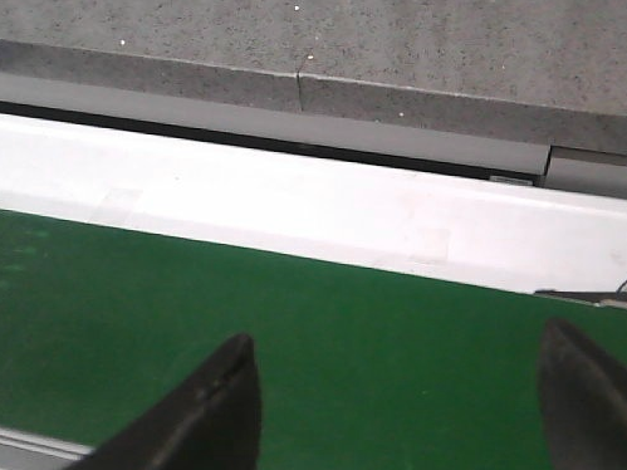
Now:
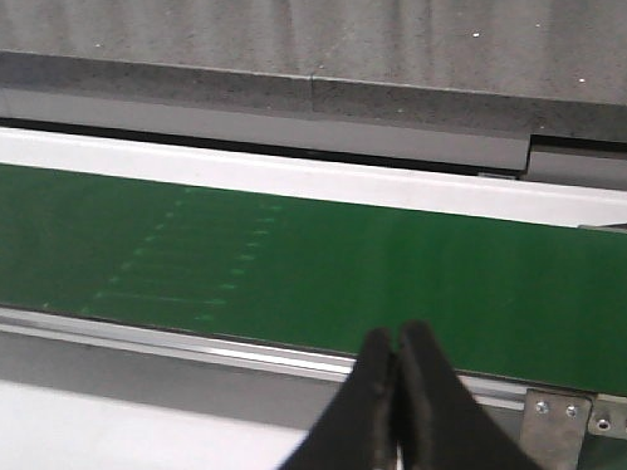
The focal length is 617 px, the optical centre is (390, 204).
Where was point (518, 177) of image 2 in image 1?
[535, 183]
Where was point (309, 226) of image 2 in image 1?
[292, 301]
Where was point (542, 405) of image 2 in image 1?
out of view
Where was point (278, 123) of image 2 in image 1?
[263, 118]
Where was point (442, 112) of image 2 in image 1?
[450, 117]
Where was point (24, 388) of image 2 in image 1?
out of view
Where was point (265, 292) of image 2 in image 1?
hidden
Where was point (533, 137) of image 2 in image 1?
[553, 148]
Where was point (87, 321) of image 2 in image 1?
[40, 446]
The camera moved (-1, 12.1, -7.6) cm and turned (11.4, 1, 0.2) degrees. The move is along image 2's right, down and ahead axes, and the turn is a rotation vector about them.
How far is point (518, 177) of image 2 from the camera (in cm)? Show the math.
In image 1: (535, 183)
Lens distortion: small
Corrected for the turn = (535, 183) rotated by (-11.4, -1, -0.2) degrees = (526, 306)
Parallax in y = 306 - 177 = 129 px
Pixels from centre = 306 - 204 = 102 px
Depth = (focal length × move down - pixels from centre × move ahead) / parallax = (617 × 12.1 - 102 × (-7.6)) / 129 = (7465.7 - (-775.2)) / 129 = 8240.9 / 129 = 63.9 cm
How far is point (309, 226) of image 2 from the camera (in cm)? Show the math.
In image 1: (292, 301)
Lens distortion: small
Corrected for the turn = (292, 301) rotated by (-11.4, -1, -0.2) degrees = (276, 434)
Parallax in y = 434 - 226 = 208 px
Pixels from centre = 434 - 204 = 230 px
Depth = (focal length × move down - pixels from centre × move ahead) / parallax = (617 × 12.1 - 230 × (-7.6)) / 208 = (7465.7 - (-1748)) / 208 = 9213.7 / 208 = 44.3 cm
